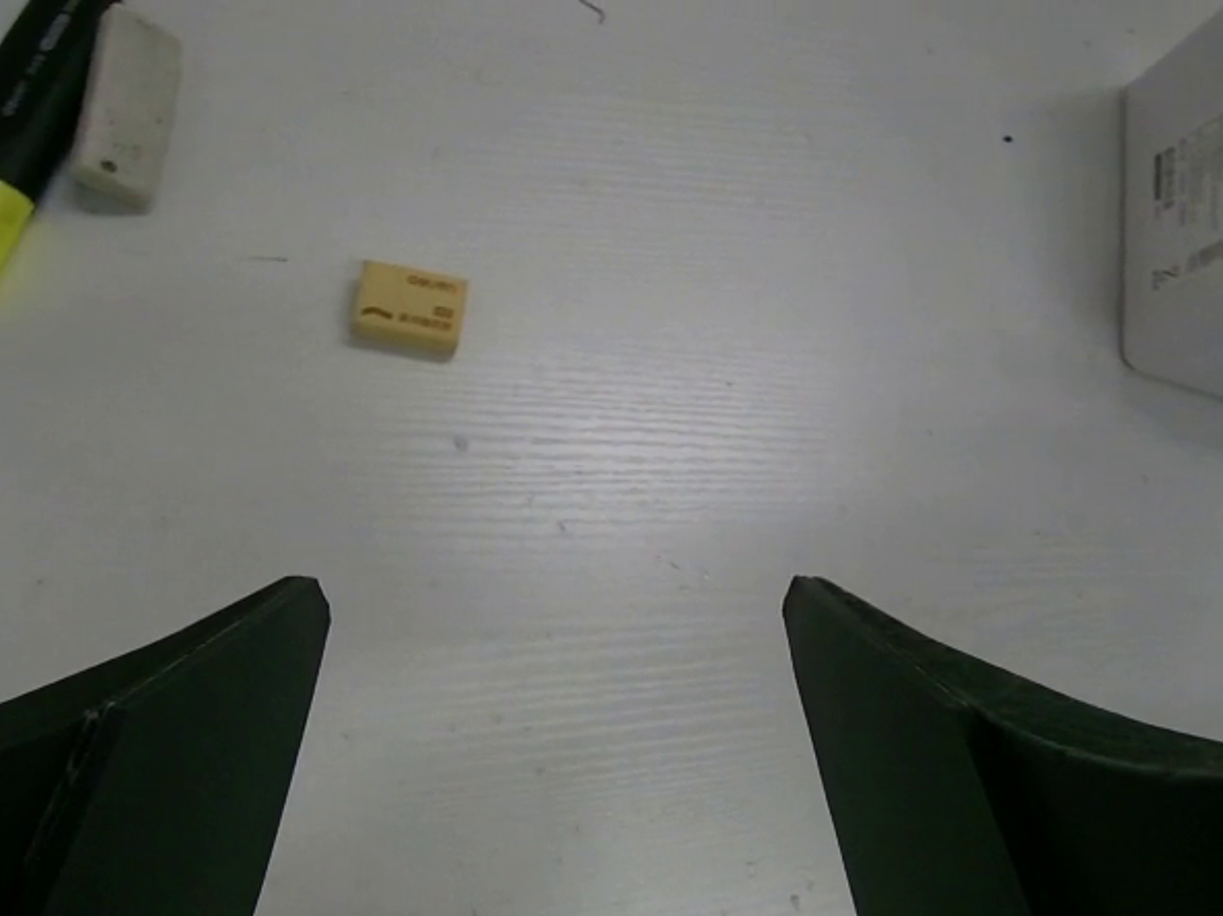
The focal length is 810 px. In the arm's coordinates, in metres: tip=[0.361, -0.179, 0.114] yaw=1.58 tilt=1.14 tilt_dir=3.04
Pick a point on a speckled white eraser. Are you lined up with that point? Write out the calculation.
Speckled white eraser: at (122, 134)
Where the gripper would land if lowered straight down: (483, 635)
Offset right in the image ≈ -0.111 m
Offset up in the image ≈ 0.139 m
Image right, in the arm's axes = (cos(yaw), sin(yaw)) = (cos(1.58), sin(1.58)) = (-0.009, 1.000)
Image up, in the arm's axes = (-sin(yaw), cos(yaw)) = (-1.000, -0.009)
Move = offset right * image right + offset up * image up = -0.111 * (-0.009, 1.000) + 0.139 * (-1.000, -0.009) = (-0.138, -0.112) m
Goal = tip + move = (0.361, -0.179) + (-0.138, -0.112) = (0.223, -0.291) m
Distance to move = sqrt((-0.138)^2 + (-0.112)^2) = 0.178 m
Lined up (within 0.02 m)? 0.178 >= 0.02, so no
